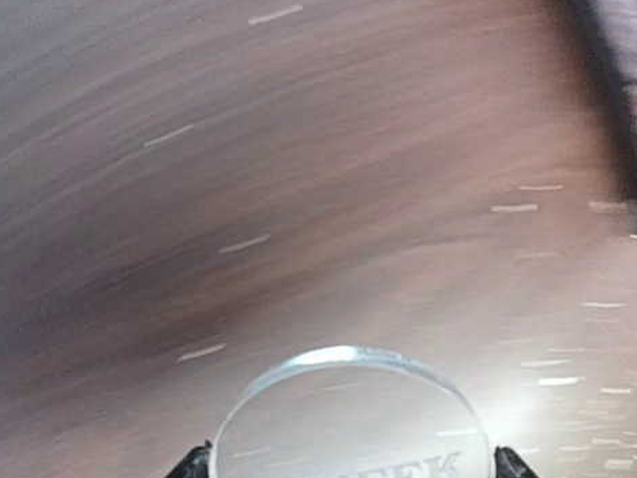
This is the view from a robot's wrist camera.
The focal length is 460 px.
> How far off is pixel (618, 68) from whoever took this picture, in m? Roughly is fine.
0.20 meters
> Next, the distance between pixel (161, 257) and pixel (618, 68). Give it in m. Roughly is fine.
0.25 meters
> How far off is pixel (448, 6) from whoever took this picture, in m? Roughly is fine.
0.23 meters
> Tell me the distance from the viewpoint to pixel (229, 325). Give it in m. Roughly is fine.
0.18 meters
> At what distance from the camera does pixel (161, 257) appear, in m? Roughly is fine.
0.18 meters
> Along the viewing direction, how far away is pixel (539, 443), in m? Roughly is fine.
0.20 meters
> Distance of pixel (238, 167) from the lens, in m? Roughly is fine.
0.19 meters
